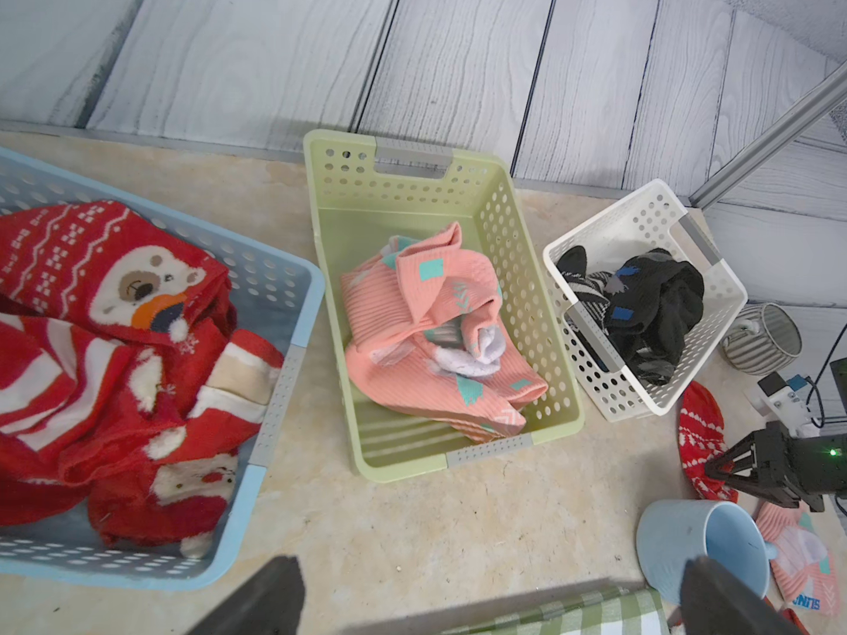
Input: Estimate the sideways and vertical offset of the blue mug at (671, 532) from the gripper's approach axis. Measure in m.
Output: Aligning the claw with the blue mug at (671, 532) in the end effector's frame takes 0.195 meters right and 0.251 meters down.
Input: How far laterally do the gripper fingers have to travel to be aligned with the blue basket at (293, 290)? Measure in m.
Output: The left/right gap between the gripper fingers and the blue basket at (293, 290) measures 0.155 meters left.
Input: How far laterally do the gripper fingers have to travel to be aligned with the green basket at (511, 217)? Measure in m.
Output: The left/right gap between the gripper fingers and the green basket at (511, 217) measures 0.035 meters right.
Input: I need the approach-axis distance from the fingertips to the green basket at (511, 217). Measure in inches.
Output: The forward offset of the green basket at (511, 217) from the gripper's fingertips along the gripper's pointing direction is 14.8 inches.
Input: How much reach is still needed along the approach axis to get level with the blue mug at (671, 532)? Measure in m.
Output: Moving straight along its axis, the tool tip reaches the level of the blue mug at (671, 532) after 0.215 meters.
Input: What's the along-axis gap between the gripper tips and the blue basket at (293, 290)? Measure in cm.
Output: Along the gripper's pointing direction, the blue basket at (293, 290) lies ahead of the fingertips by 24.9 centimeters.
